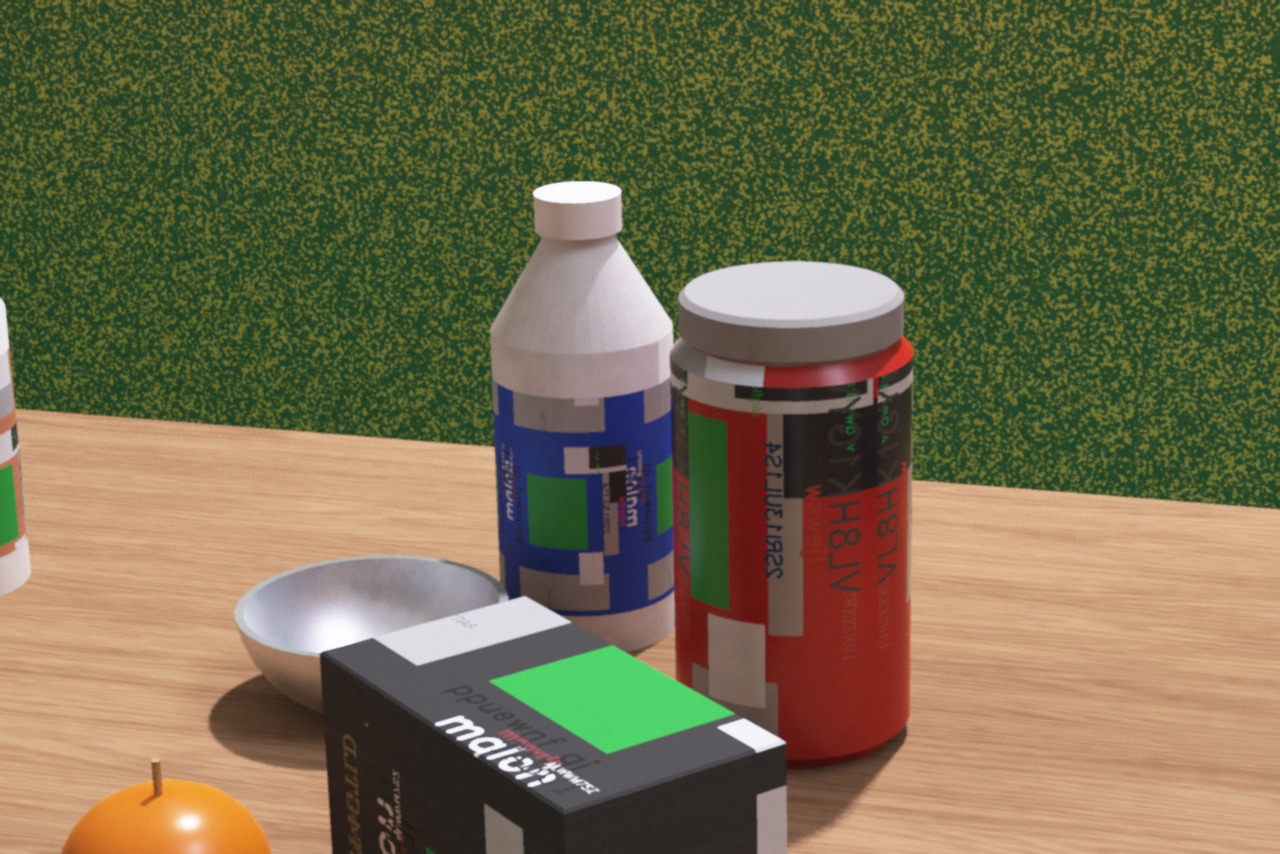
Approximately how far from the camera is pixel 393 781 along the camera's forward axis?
0.77m

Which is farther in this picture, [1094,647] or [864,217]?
[864,217]

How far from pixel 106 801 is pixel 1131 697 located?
35.7cm

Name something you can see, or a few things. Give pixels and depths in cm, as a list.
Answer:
- jar [795,503]: 86.1 cm

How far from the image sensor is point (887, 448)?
869 millimetres

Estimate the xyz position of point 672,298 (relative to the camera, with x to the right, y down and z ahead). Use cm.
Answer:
(1.6, -6.4, 140.6)

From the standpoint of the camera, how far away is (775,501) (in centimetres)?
86.2

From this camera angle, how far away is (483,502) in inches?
44.79

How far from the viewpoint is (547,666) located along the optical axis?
0.78m

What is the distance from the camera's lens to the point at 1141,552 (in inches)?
42.09

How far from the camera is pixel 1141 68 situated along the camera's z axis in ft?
4.27

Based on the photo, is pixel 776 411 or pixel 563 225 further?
pixel 563 225

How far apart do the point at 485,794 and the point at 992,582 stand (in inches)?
14.31

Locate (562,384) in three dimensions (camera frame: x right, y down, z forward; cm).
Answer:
(-2.6, -1.4, 95.5)

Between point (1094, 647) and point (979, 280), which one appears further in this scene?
point (979, 280)

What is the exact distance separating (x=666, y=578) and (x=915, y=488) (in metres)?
0.18

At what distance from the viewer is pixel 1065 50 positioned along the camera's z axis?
4.298 feet

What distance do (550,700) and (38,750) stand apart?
0.796 feet
